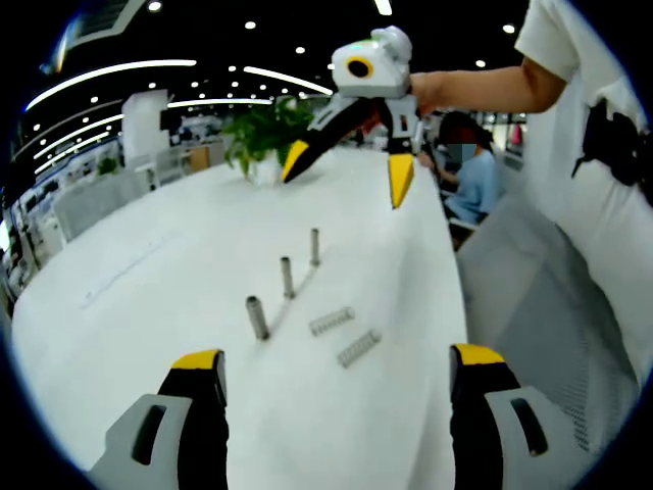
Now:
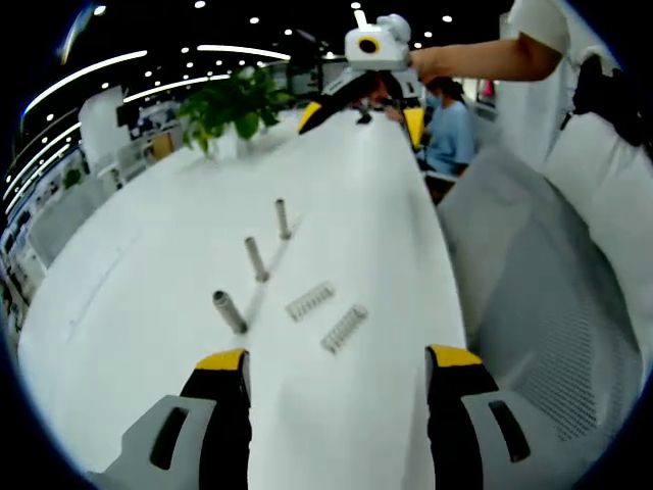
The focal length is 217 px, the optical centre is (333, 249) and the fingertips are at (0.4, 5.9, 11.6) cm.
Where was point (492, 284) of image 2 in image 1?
[499, 325]
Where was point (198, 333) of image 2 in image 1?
[221, 332]
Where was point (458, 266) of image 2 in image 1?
[470, 308]
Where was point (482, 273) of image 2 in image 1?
[491, 315]
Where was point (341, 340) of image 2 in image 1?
[354, 358]
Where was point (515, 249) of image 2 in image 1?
[523, 293]
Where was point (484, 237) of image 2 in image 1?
[496, 281]
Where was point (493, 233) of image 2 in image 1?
[504, 278]
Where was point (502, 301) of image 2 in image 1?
[509, 344]
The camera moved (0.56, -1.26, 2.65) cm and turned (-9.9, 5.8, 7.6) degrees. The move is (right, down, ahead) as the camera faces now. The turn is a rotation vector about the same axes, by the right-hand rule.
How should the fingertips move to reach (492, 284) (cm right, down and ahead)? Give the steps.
Match in image 1: (499, 325)
Lens distortion: too large to triangulate
Estimated depth: about 21.0 cm
Right of the camera: about 19.3 cm
Down from the camera: about 4.2 cm
Offset = (right, down, depth) - fingertips = (19.3, 4.2, 21.0) - (0.4, 5.9, 11.6) = (18.9, -1.7, 9.4) cm
Between the fingers? no
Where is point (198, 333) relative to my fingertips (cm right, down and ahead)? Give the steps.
Match in image 1: (221, 332)
Lens distortion: significant, but it mostly cancels in the depth
Without the rotation = (221, 332) rotated by (9.9, -5.8, -7.6) degrees = (209, 310)
Disparity in y = 310 - 333 = -23 px
Pixels from centre = 310 - 249 = 61 px
Depth = (focal length * move down - pixels from centre * move ahead) / disparity = (217 * (-1.26) - 61 * 2.65) / (-23) = (-273.42 - 161.65) / (-23) = -435.07 / (-23) = 18.9 cm
Right of the camera: about -14.7 cm
Down from the camera: about 9.1 cm
Offset = (right, down, depth) - fingertips = (-14.7, 9.1, 18.9) - (0.4, 5.9, 11.6) = (-15.1, 3.2, 7.3) cm
Between the fingers? no
